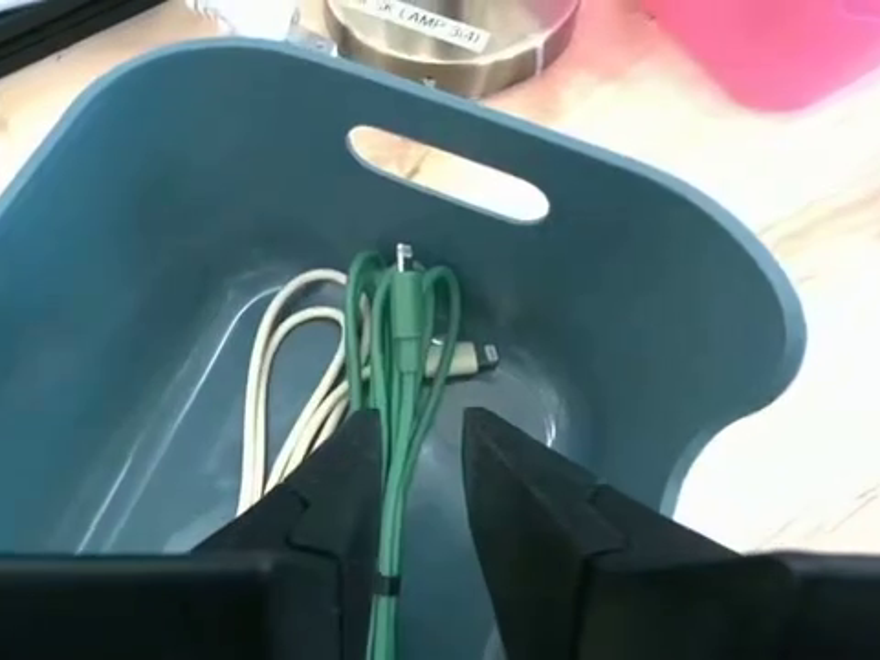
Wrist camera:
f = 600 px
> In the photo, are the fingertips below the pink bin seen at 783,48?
yes
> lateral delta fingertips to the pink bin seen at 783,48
right by 11.8 cm
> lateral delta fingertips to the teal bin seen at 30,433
left by 9.6 cm
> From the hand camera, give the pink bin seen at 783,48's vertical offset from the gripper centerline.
up by 7.7 cm
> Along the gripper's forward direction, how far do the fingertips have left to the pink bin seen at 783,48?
10.7 cm
